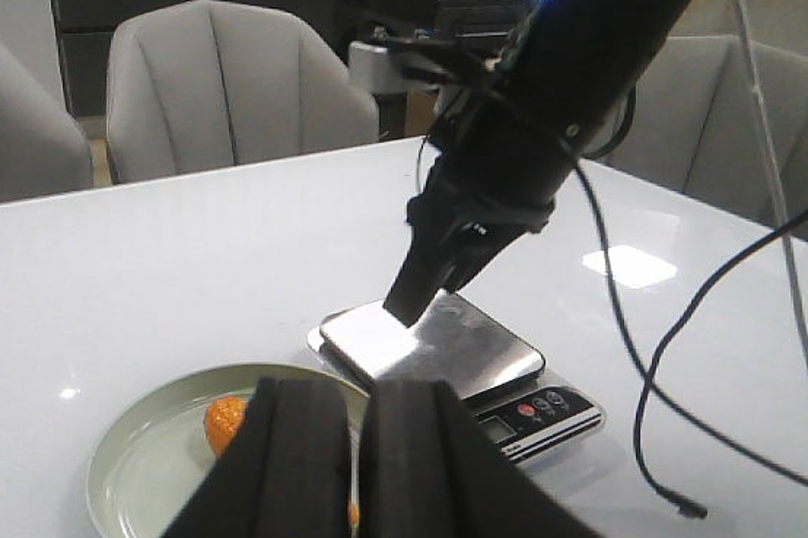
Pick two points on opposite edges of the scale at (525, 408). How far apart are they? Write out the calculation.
Actual span: about 20.6 cm
Edge pixels: (350, 310), (591, 431)
Span in the image = sqrt((591 - 350)^2 + (431 - 310)^2) = 270 px
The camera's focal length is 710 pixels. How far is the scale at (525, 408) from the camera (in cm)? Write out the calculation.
Depth = focal length * actual span / span in the image = 710 * 20.6 / 270 = 54.2 cm
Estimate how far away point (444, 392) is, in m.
0.109
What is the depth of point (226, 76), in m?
1.291
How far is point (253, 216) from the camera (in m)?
0.854
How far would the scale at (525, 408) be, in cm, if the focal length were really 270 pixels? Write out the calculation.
Depth = focal length * actual span / span in the image = 270 * 20.6 / 270 = 20.6 cm
